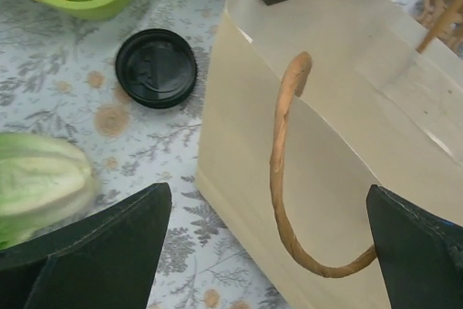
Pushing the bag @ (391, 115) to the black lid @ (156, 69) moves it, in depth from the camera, farther
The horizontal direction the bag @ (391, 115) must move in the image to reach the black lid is left.
